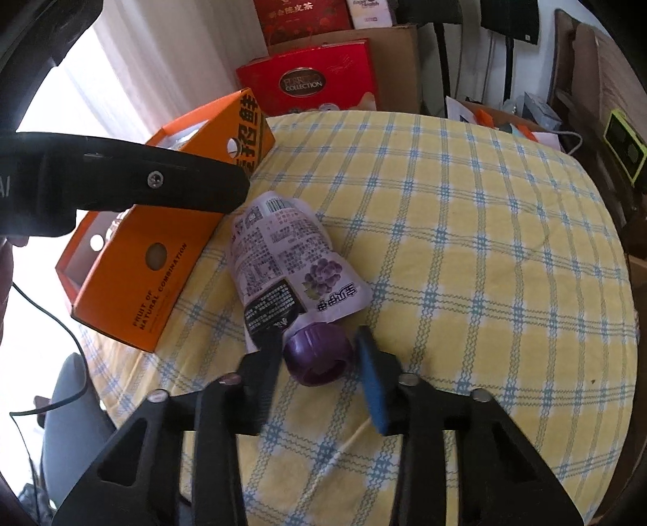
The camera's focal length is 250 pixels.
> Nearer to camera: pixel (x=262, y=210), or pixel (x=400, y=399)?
Pixel (x=400, y=399).
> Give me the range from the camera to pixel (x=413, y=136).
0.215 m.
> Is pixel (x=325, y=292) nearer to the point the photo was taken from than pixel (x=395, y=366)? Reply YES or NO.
NO.
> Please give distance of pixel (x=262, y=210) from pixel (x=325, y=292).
0.068 m.
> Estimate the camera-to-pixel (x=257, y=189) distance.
0.224 m.
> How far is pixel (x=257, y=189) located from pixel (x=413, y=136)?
0.166 m.
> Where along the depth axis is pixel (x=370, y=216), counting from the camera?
0.173 m.
